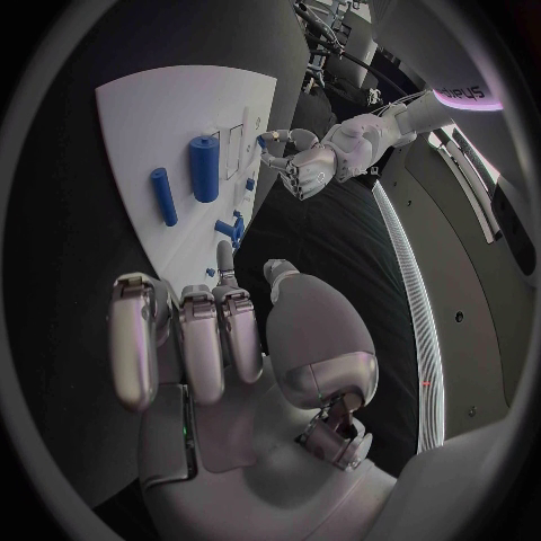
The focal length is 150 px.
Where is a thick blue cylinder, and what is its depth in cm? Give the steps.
Pixel: (203, 151)
Edge pixels: (204, 136), (204, 202)
Apparent size = 202 - 136 = 66 px
Physical size ≈ 6.1 cm
Depth = focal length · physical size / apparent size = 150 · 6.1 / 66 = 13.9 cm
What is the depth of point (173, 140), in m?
0.107
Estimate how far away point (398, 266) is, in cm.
153.4
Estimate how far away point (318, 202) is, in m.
1.623
